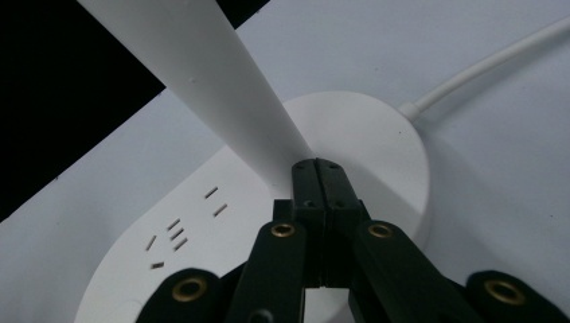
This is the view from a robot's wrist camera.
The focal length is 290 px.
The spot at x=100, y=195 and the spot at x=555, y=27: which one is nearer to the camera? The spot at x=555, y=27
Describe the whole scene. A black gripper with brass-coloured fittings reaches toward a white object with a rounded base and a thick slanted stem. Several small metallic pieces lie on the base, and a white cable runs off to the upper right. The surface underneath is pale, with a black area at the upper left.
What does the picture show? It shows a dark gripper in front of a white stand with a rounded base, a slanted stem and some small metallic pieces on it.
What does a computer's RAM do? It temporarily holds the data and programs the computer is using.
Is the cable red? No, the cable is white.
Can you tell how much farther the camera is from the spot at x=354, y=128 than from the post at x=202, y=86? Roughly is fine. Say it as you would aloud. Six centimetres
